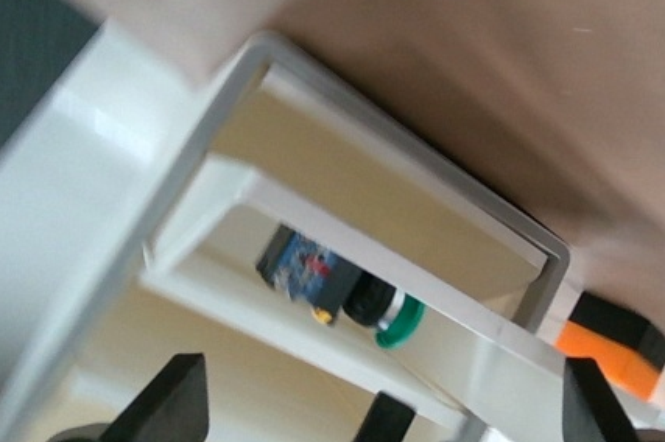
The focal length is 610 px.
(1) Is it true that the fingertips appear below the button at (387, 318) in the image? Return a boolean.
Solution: True.
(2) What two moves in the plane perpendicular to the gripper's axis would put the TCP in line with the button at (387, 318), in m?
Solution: Left 0.012 metres, down 0.054 metres.
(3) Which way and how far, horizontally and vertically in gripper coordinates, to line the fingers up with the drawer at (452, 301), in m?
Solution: Right 0.025 metres, down 0.022 metres.
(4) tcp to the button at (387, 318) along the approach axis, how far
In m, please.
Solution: 0.206 metres.
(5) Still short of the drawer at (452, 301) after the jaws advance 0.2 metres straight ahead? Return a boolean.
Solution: False
